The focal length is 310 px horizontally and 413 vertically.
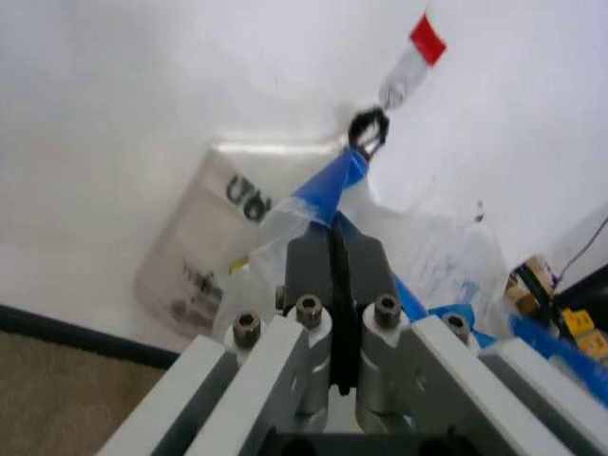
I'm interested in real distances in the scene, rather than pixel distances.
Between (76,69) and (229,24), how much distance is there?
16.6 cm

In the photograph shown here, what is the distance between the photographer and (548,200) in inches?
22.51

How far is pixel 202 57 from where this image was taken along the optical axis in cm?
33.7

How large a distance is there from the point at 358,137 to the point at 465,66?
0.151 metres

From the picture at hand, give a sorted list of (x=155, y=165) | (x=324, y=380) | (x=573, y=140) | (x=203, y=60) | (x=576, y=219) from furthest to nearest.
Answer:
(x=576, y=219), (x=573, y=140), (x=155, y=165), (x=203, y=60), (x=324, y=380)

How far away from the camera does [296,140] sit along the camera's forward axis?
0.414 m

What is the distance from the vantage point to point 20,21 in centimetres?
29.3

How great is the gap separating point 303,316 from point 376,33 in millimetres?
334

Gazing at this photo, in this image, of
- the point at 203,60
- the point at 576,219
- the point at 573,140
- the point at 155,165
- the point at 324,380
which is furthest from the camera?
the point at 576,219

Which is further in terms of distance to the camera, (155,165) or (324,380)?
(155,165)

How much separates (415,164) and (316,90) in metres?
0.188

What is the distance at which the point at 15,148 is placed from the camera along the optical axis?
361 mm

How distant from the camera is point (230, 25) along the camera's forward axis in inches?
12.75

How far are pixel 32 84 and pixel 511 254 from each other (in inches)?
32.25

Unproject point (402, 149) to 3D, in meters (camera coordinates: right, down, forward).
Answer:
(0.146, -0.088, 0.452)

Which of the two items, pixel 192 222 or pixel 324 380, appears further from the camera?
pixel 192 222

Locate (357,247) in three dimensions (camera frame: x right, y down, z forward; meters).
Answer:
(0.021, 0.005, 0.120)

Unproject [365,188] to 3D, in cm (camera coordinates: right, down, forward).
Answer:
(9.6, -4.7, 47.5)

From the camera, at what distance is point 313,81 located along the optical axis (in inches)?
14.69

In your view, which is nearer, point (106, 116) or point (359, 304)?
point (359, 304)

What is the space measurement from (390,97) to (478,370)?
0.372 meters

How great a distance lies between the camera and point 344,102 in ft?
1.296

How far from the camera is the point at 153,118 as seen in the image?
366 millimetres
